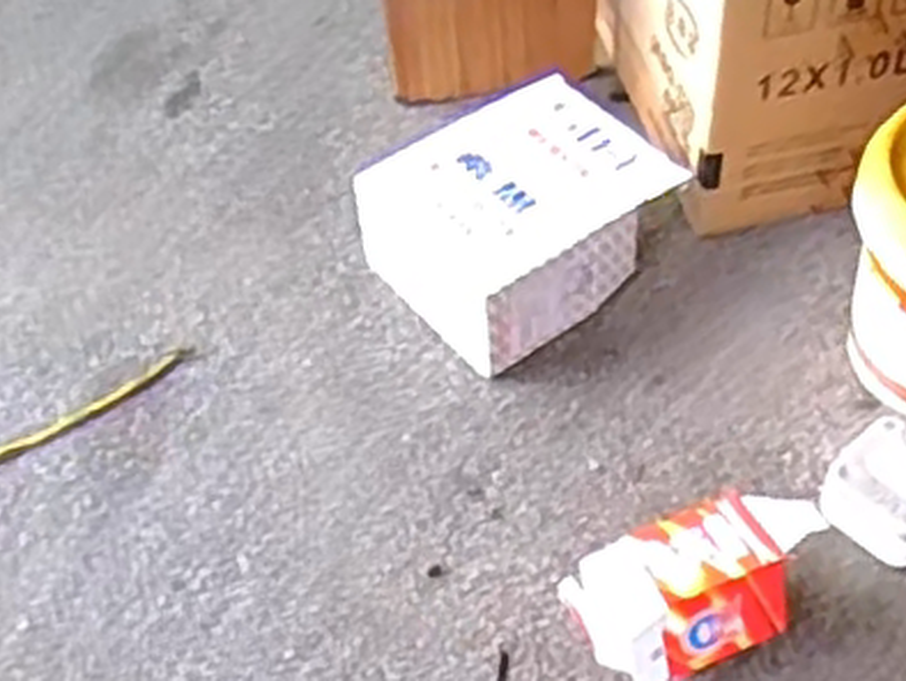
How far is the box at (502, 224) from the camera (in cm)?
96.3
